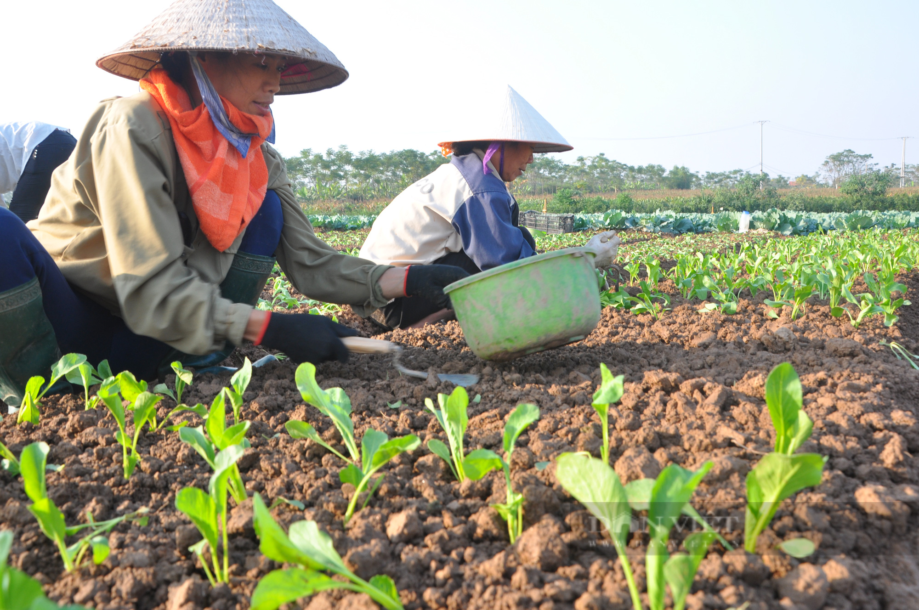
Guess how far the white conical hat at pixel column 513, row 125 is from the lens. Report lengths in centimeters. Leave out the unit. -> 213.3
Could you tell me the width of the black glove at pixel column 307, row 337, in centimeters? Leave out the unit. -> 8.9
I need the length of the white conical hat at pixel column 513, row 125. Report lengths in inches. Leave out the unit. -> 13.5
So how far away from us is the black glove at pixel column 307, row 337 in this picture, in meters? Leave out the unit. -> 1.386
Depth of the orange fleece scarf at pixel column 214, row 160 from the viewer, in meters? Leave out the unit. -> 1.470
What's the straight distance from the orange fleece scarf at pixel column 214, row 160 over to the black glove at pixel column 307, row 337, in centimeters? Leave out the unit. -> 40.3
